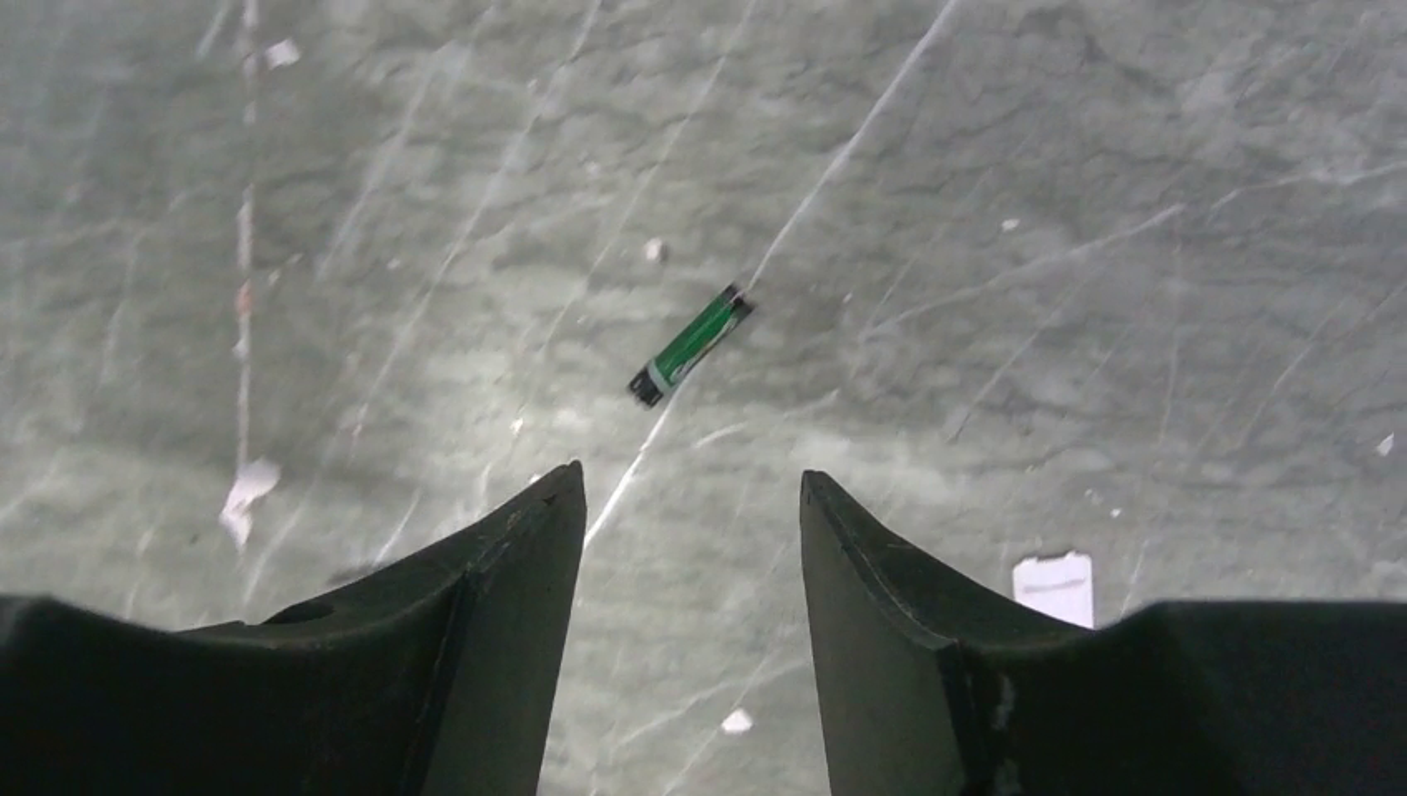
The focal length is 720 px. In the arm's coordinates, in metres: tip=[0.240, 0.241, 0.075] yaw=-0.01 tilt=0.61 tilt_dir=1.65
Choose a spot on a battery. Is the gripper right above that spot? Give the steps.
Battery: pixel (666, 368)
Where the gripper would land: (712, 399)
Error right in the picture ≈ -0.013 m
Error up in the picture ≈ 0.011 m
Picture right, in the arm's axes = (cos(yaw), sin(yaw)) = (cos(-0.01), sin(-0.01)) = (1.000, -0.010)
Picture up, in the arm's axes = (-sin(yaw), cos(yaw)) = (0.010, 1.000)
Move = error right × picture right + error up × picture up = -0.013 × (1.000, -0.010) + 0.011 × (0.010, 1.000) = (-0.013, 0.011) m
New position = tip + move = (0.240, 0.241) + (-0.013, 0.011) = (0.227, 0.252) m
Length of the move = √((-0.013)² + 0.011²) = 0.017 m
Lined up (within 0.02 m)? 0.017 < 0.02, so yes
